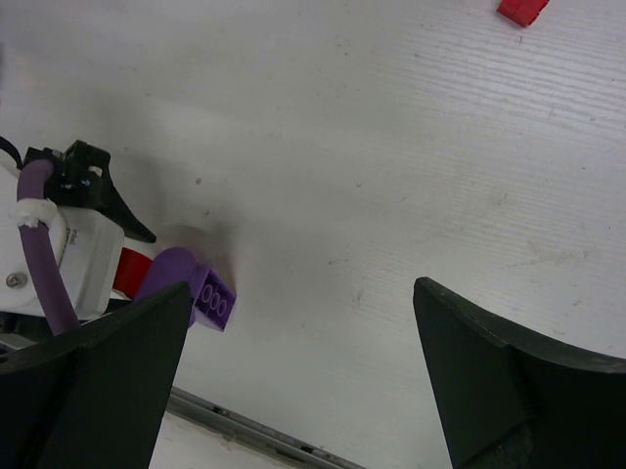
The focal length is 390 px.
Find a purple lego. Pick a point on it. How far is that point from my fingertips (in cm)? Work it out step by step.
Where the fingertips would meet: pixel (301, 287), depth ≈ 14.9 cm
Purple lego: pixel (174, 266), depth ≈ 30.1 cm
Ahead = object depth - fingertip depth = 30.1 - 14.9 = 15.2 cm
Right of the fingertips ≈ -10.4 cm
Down from the fingertips ≈ 0.3 cm
Distance = sqrt(ahead^2 + right^2 + down^2) = sqrt(15.2^2 + (-10.4)^2 + 0.3^2) = 18.4 cm
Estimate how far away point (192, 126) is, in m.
0.30
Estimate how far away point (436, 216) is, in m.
0.27
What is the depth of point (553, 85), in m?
0.23
